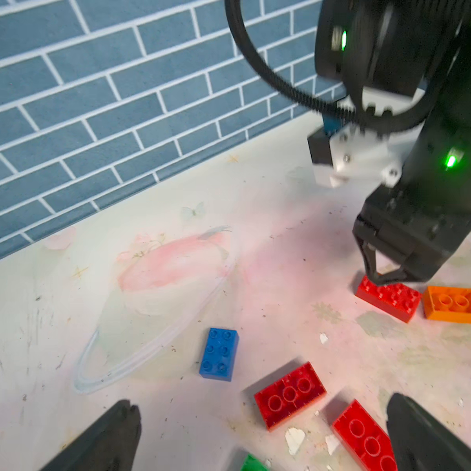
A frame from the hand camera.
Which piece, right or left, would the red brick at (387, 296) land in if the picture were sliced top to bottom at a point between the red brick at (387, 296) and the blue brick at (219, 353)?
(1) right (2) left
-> (1)
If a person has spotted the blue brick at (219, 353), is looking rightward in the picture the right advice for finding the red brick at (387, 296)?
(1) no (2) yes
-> (2)
